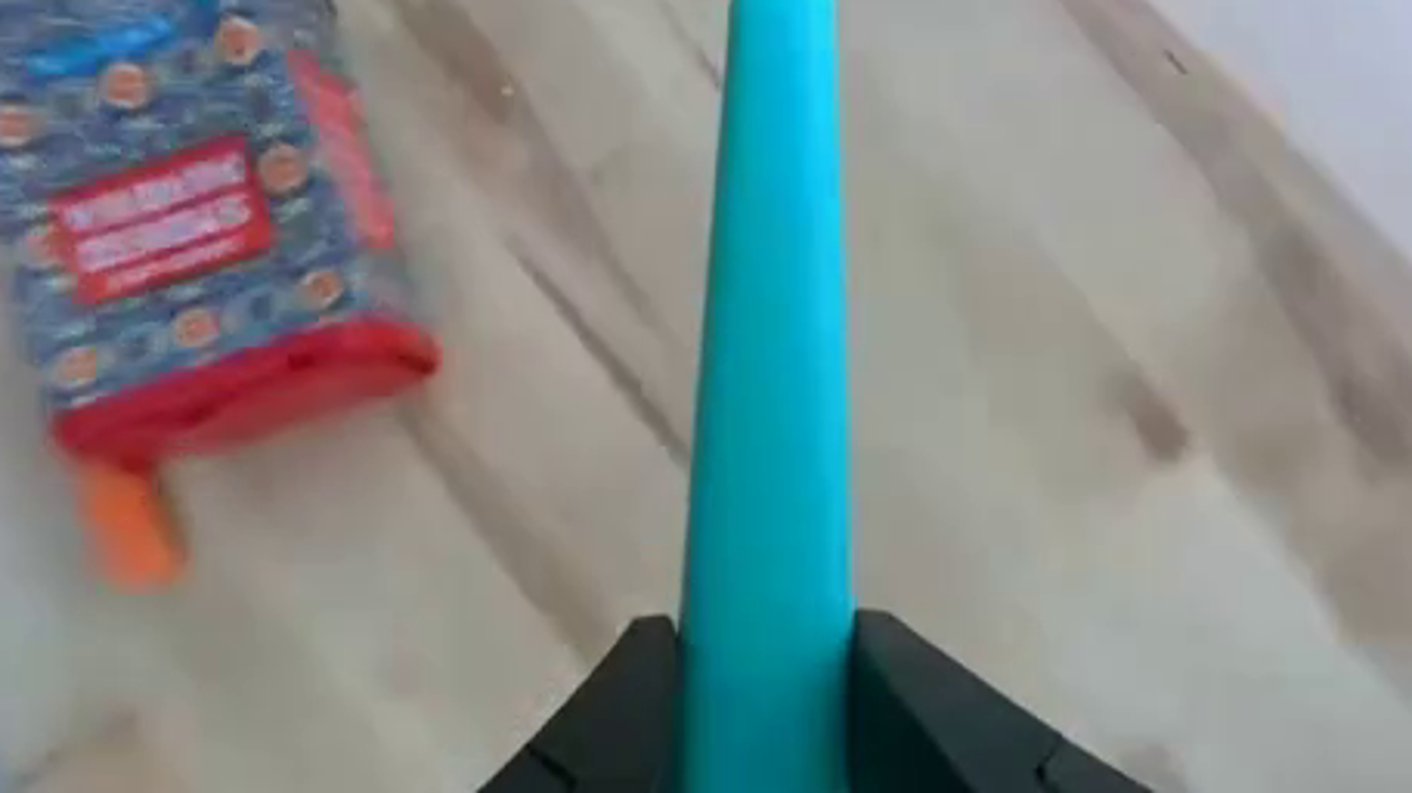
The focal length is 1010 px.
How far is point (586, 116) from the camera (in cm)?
21.3
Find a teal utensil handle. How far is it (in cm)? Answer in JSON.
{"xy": [769, 611], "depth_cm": 9.9}
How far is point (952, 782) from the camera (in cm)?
7.6
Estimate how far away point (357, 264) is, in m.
0.175
